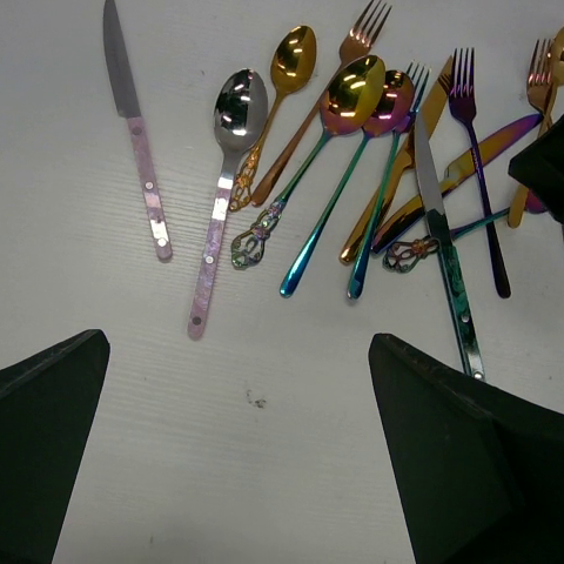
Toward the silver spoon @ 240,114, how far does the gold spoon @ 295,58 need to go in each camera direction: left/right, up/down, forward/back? left 1.7 inches, then down 2.1 inches, then back 0.7 inches
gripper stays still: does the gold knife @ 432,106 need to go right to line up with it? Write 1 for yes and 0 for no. 0
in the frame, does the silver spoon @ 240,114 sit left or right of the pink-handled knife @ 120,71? right
